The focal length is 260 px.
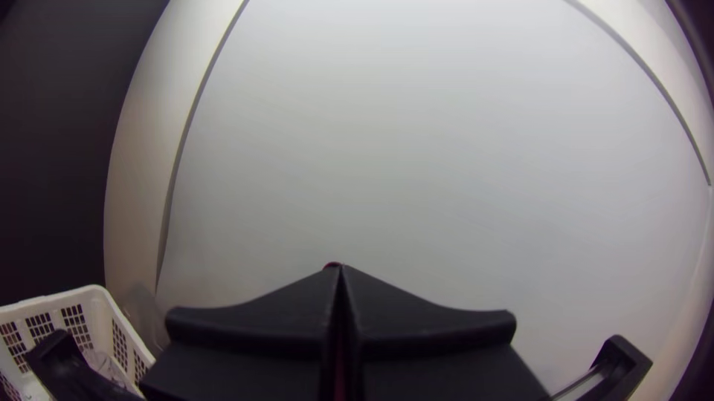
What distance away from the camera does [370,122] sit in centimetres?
44.0

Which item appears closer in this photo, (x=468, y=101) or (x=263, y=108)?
(x=468, y=101)

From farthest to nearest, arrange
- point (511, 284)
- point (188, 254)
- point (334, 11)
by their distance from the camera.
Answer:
point (188, 254) > point (334, 11) > point (511, 284)

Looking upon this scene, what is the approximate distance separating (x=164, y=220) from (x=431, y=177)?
738 mm

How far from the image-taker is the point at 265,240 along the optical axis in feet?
1.725

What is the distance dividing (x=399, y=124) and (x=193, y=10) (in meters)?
0.900

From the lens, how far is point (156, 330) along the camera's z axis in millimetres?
719

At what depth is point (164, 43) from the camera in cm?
68.0

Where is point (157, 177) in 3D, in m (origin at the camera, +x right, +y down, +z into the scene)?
(-0.571, -0.087, 0.658)

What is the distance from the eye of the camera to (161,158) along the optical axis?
64.8cm

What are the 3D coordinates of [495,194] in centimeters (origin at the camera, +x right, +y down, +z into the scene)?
(26.8, -1.9, 38.1)

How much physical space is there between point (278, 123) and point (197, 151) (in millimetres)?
262

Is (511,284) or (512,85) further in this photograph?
(511,284)

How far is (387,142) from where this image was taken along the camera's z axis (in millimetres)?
434

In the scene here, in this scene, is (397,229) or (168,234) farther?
(168,234)

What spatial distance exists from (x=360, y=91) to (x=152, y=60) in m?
0.921

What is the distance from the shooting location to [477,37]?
35.9 cm

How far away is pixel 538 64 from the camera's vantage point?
0.319 meters

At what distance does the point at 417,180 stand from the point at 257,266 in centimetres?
37.8

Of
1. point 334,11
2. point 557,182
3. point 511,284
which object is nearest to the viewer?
point 557,182

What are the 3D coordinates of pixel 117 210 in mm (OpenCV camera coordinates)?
(-932, 22, 783)

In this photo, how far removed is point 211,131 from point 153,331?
82.1 centimetres

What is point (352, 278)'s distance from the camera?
0.269 ft
